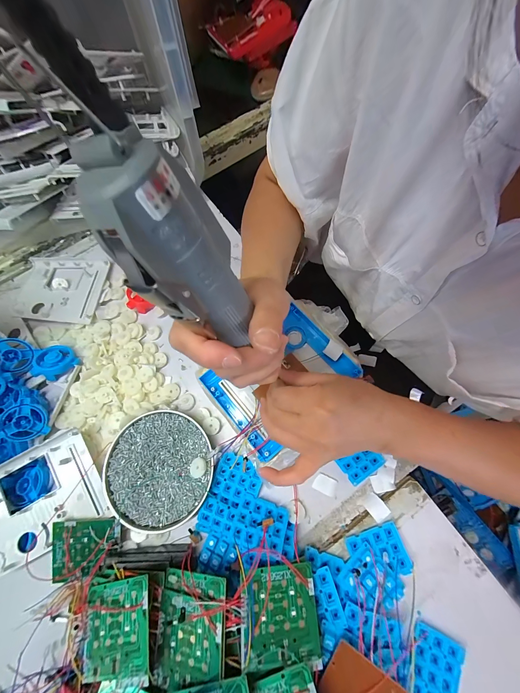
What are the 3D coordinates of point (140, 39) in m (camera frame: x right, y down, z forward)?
(-0.194, -0.497, 0.407)

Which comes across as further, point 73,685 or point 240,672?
point 73,685

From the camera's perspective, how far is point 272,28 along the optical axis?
0.500 metres

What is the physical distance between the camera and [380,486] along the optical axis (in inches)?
12.18

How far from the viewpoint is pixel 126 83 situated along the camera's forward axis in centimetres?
42.6

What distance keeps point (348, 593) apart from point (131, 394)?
0.345 meters

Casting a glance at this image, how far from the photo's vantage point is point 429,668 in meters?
0.249

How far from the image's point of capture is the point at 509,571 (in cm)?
51.3

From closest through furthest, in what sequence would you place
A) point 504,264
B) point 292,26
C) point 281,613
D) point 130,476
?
point 504,264 → point 281,613 → point 130,476 → point 292,26

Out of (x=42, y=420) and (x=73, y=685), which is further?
(x=42, y=420)

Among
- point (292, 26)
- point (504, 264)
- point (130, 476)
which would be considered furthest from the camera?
point (292, 26)

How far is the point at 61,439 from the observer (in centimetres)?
32.2

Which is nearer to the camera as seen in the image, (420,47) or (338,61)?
(420,47)

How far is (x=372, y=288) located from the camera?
0.316 metres

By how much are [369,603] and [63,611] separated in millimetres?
346

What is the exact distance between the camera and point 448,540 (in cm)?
29.1

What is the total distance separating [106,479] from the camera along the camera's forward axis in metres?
0.315

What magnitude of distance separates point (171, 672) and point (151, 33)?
0.813m

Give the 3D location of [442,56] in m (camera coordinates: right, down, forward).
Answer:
(0.121, -0.192, 0.166)

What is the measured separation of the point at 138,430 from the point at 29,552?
0.173m

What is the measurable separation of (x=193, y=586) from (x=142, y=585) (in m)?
0.051

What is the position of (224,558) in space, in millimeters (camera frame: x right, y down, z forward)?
(-42, 248, 293)

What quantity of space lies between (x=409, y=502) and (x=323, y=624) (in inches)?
6.06
